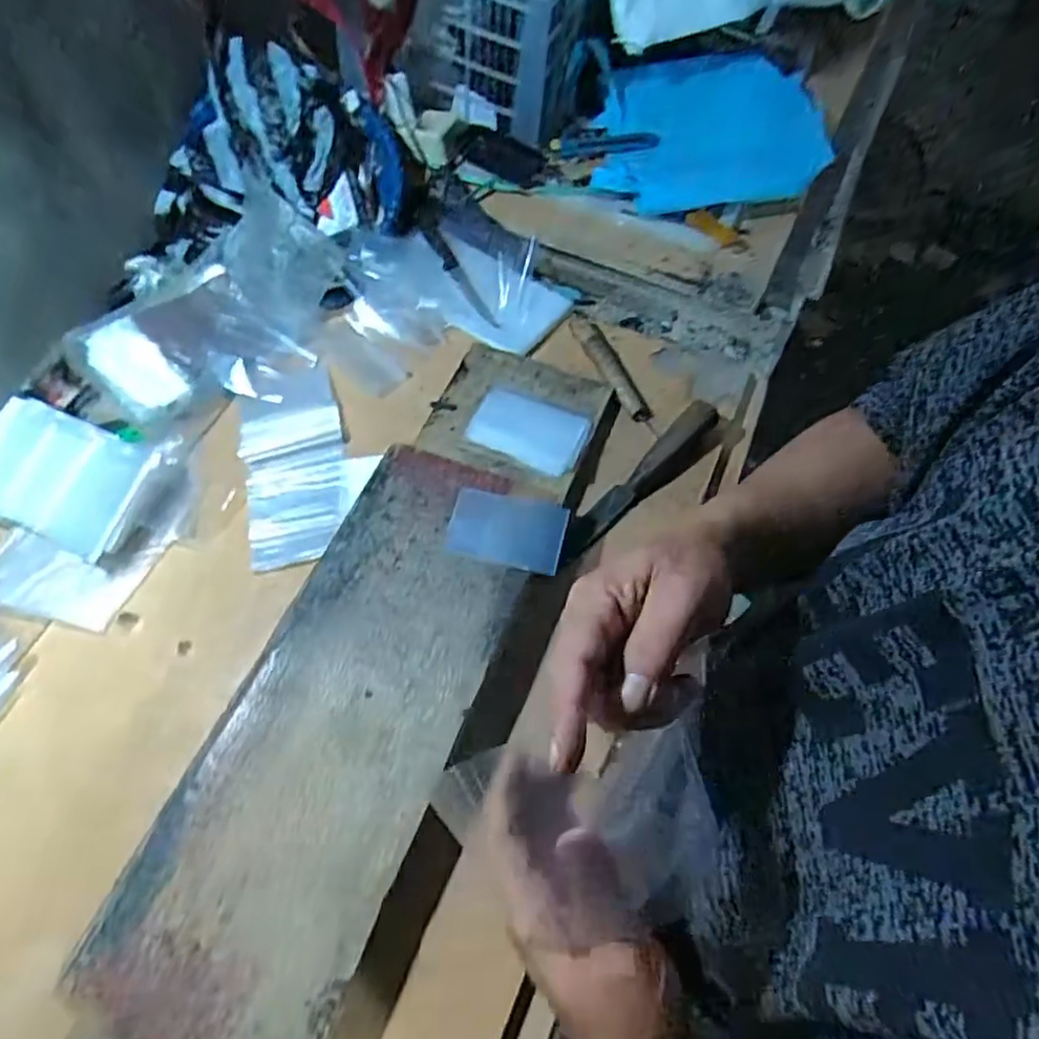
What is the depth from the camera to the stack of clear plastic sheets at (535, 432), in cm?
68.7
